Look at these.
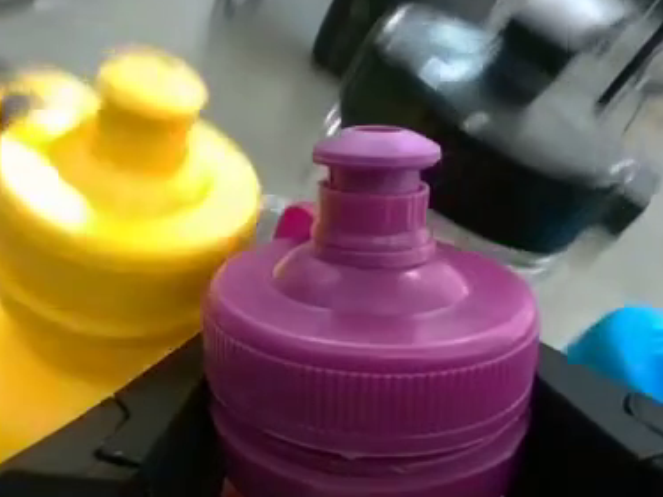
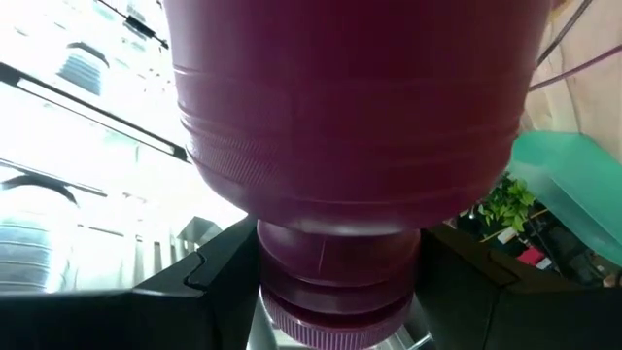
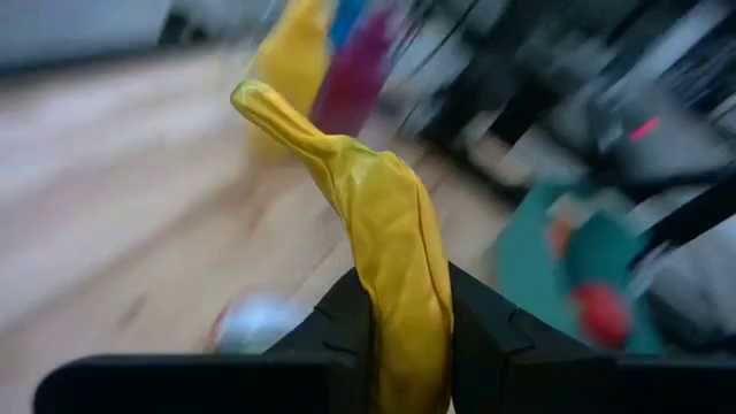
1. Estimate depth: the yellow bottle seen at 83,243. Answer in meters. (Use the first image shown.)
0.093 m.
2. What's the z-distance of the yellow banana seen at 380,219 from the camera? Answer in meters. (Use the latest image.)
0.082 m.
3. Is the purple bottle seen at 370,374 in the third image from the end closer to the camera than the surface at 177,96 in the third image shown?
Yes.
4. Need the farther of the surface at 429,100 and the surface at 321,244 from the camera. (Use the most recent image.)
The surface at 429,100.
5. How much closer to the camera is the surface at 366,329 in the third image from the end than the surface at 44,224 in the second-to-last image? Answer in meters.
1.704 m.
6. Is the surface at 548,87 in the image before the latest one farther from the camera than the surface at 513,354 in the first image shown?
Yes.
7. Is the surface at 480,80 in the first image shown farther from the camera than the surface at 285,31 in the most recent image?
No.
